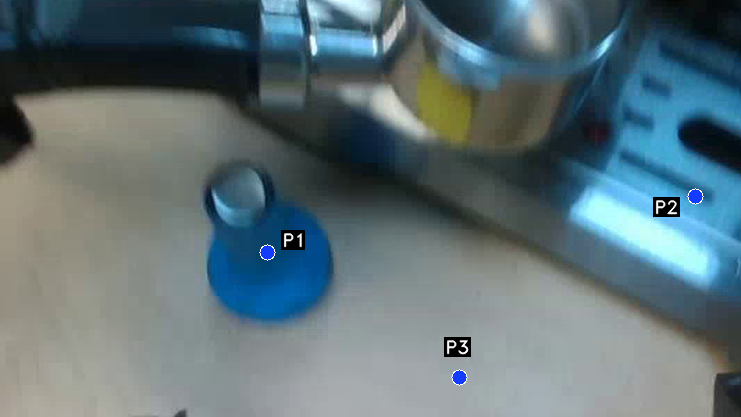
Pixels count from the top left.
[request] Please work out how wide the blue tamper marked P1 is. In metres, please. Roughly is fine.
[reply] 0.05 meters
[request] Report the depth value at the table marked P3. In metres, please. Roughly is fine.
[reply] 0.34 meters
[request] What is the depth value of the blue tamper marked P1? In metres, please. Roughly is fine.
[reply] 0.31 meters
